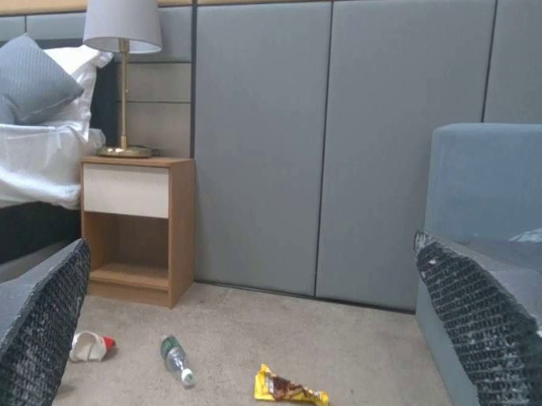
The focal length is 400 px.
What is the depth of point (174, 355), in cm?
111.7
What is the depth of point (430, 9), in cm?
140.2
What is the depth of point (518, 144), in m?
1.215
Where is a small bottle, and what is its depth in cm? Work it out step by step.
Position in the image: (176, 357)
Edges: (165, 338), (189, 387)
Size in pixels = √((189 − 165)² + (387 − 338)²) = 55 px
True size ≈ 14.3 cm
Depth = focal length × true size / size in pixels = 400 × 14.3 / 55 = 104.0 cm
